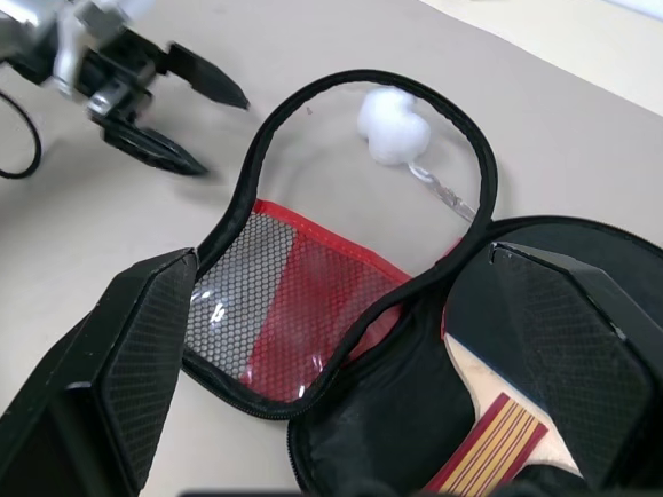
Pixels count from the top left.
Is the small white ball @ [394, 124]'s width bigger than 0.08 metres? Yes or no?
no
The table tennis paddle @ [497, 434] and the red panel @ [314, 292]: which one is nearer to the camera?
The table tennis paddle.
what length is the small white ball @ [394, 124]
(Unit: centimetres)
Approximately 6.5 centimetres.
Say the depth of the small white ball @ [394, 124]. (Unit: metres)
Around 0.343 metres.
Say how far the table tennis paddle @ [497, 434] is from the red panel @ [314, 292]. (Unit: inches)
Straight line: 4.9 inches.
